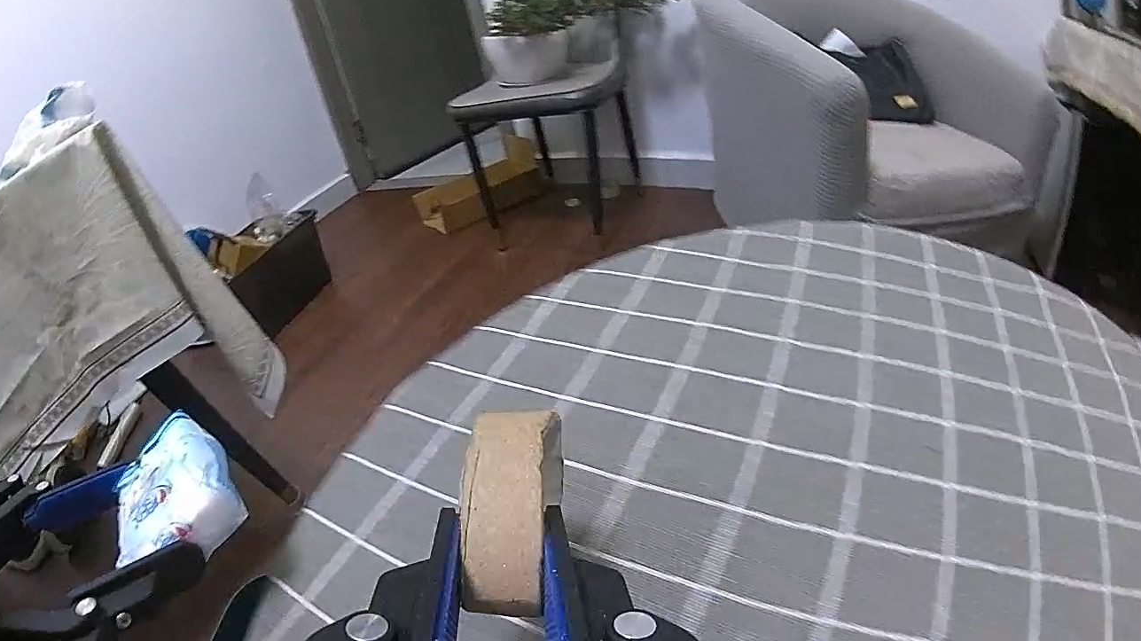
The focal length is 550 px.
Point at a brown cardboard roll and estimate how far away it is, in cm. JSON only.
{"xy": [512, 472], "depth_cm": 11.8}
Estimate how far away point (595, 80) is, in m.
1.143
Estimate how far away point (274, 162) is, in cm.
192.0
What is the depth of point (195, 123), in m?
1.569
